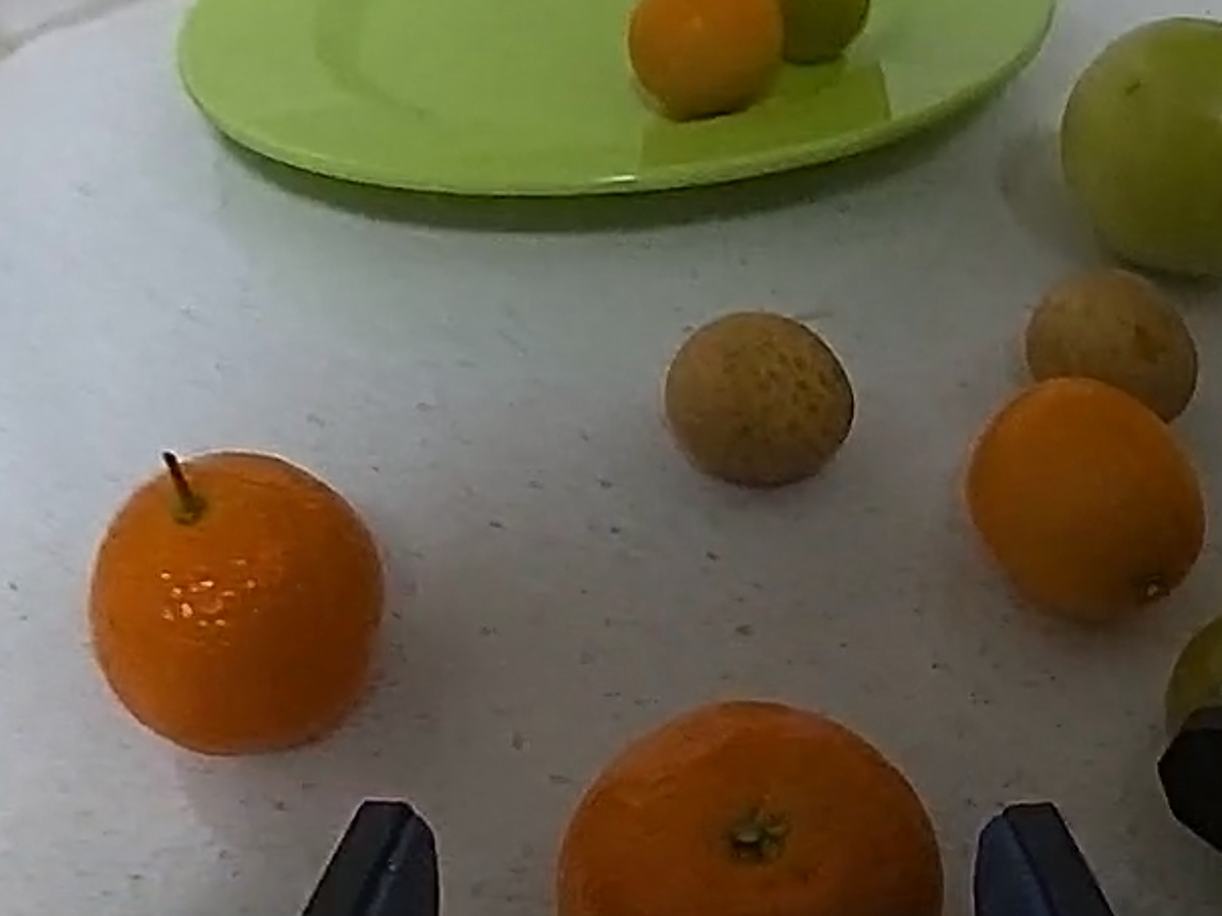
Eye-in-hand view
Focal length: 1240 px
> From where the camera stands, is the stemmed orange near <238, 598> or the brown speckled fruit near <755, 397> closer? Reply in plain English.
The stemmed orange, I think.
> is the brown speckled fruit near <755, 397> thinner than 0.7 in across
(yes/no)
No.
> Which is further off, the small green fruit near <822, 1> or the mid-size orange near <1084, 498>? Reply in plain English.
That would be the small green fruit.
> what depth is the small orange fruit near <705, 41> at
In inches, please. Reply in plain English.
The small orange fruit near <705, 41> sits about 9.6 in away.
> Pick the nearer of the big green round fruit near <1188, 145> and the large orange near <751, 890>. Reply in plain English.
The closer one is the large orange.
